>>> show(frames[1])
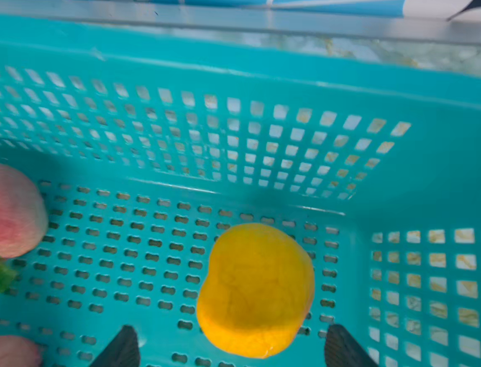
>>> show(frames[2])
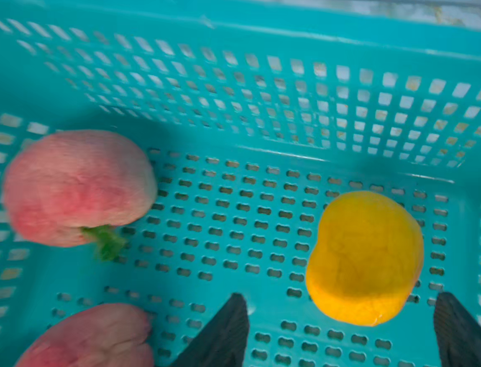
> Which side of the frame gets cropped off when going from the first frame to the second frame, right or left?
right
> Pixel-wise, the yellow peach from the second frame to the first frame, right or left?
left
